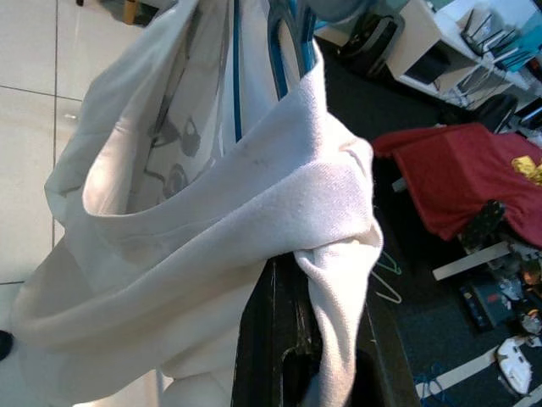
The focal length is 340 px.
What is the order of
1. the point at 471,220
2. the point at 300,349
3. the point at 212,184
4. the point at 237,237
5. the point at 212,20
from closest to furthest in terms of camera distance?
the point at 300,349
the point at 237,237
the point at 212,184
the point at 212,20
the point at 471,220

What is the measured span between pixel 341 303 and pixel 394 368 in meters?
0.01

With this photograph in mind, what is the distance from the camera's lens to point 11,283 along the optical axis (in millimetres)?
797

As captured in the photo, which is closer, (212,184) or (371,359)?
(371,359)

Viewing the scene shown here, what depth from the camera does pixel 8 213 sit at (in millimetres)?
848

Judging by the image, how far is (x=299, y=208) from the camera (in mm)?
71

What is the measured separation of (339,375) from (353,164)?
0.04 meters

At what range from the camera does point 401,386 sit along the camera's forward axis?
0.06 meters

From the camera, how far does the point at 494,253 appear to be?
4.185 feet

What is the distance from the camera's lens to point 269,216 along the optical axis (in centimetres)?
7.5

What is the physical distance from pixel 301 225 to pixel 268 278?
0.01 meters

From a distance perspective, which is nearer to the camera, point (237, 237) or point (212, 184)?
point (237, 237)

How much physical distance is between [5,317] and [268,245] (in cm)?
94.5

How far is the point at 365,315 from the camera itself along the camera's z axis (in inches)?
2.65

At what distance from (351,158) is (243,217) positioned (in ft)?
0.09

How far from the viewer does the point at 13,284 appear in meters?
0.80

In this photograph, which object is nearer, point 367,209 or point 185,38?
point 367,209

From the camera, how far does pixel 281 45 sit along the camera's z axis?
109mm

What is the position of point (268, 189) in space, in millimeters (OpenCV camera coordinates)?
(0, -2, 76)

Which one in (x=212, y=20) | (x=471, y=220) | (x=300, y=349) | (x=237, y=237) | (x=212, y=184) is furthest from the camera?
(x=471, y=220)

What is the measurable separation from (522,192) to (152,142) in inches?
51.79

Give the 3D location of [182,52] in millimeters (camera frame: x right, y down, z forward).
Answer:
(-60, -100, 230)

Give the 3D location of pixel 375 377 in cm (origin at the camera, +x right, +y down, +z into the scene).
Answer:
(1.9, 3.1, 6.0)
